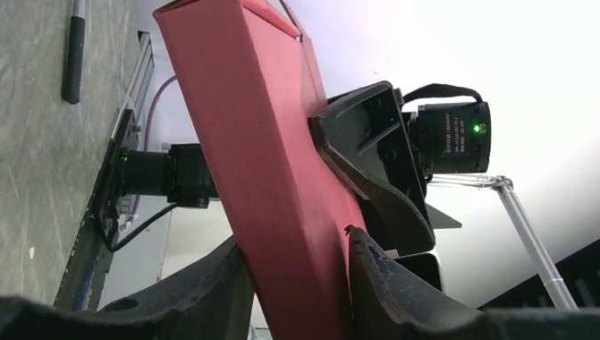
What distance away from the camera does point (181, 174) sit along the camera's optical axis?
527 millimetres

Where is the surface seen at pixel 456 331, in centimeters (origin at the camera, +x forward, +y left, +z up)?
(3.9, -1.7, -1.7)

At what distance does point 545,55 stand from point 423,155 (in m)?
0.77

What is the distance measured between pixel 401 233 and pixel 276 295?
0.413 feet

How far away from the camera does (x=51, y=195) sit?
35.9 cm

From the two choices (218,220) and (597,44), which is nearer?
(597,44)

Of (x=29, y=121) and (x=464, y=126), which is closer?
(x=464, y=126)

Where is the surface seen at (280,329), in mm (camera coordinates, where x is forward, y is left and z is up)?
(114, 6, -48)

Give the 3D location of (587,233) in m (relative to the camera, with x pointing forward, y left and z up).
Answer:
(1.727, -1.355, -0.296)

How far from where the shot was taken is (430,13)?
719 mm

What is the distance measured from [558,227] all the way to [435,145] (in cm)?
172.8

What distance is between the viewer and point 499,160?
3.778 feet

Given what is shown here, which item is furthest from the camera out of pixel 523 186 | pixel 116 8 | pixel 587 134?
pixel 523 186

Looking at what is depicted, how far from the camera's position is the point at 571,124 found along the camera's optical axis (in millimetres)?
1079

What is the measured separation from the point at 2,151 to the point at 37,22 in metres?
0.11

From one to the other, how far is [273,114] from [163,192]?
481 millimetres

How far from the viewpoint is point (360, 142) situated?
7.23 inches

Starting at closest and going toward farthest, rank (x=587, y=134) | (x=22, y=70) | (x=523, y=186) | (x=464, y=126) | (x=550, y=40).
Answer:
1. (x=464, y=126)
2. (x=22, y=70)
3. (x=550, y=40)
4. (x=587, y=134)
5. (x=523, y=186)

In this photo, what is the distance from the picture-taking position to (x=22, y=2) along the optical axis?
0.30m

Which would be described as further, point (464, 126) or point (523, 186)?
point (523, 186)

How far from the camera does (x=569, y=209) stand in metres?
1.50

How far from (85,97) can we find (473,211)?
4.698 feet

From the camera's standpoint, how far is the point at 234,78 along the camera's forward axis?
0.322ft
